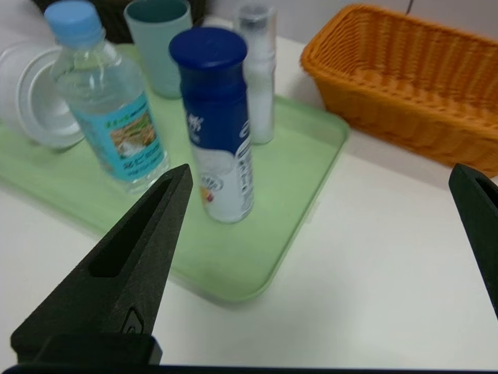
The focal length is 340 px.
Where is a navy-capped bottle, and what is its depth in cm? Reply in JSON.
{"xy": [208, 48], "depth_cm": 20.6}
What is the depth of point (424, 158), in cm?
40.9
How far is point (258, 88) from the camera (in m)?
0.34
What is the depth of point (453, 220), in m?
0.35
